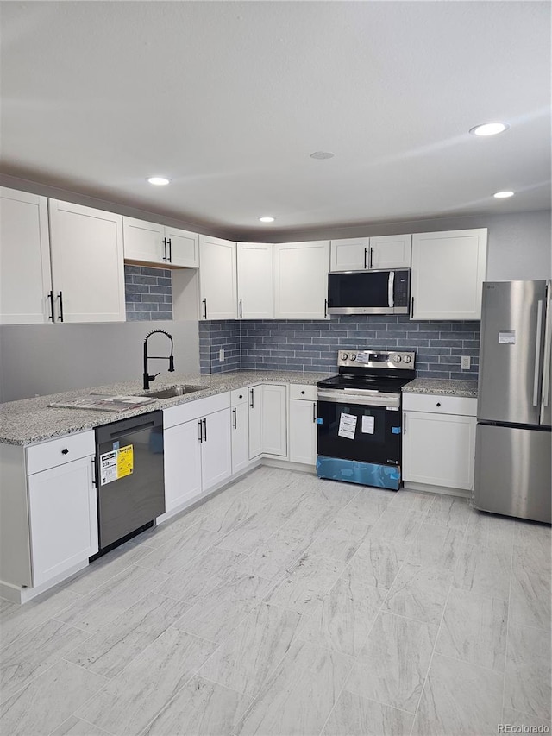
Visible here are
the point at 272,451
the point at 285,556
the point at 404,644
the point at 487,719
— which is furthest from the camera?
the point at 272,451

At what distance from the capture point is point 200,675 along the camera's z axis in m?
2.03

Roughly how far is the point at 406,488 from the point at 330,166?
270cm

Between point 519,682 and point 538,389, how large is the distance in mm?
1977

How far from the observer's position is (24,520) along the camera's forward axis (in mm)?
2461

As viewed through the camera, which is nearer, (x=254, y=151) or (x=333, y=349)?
(x=254, y=151)

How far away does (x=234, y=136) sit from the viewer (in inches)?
92.9

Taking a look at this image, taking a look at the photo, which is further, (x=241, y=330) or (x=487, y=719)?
(x=241, y=330)

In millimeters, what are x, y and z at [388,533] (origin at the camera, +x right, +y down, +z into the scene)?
(768, 1130, 3324)

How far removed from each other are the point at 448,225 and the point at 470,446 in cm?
196

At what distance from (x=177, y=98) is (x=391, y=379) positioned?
10.9 ft

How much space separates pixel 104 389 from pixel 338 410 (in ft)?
6.44

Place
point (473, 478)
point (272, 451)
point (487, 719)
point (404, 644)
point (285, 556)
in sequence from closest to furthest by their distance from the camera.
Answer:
point (487, 719)
point (404, 644)
point (285, 556)
point (473, 478)
point (272, 451)

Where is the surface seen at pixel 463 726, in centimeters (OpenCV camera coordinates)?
(68, 130, 177)

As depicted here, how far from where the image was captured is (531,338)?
11.1 ft

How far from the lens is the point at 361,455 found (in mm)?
4219

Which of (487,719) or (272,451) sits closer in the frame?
(487,719)

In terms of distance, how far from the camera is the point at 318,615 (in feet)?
7.97

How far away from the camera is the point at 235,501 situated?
3883 millimetres

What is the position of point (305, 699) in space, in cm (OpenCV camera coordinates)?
(12, 129, 190)

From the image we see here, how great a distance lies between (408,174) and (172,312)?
2326 millimetres

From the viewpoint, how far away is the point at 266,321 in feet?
17.3

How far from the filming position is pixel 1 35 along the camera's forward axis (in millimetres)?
1521
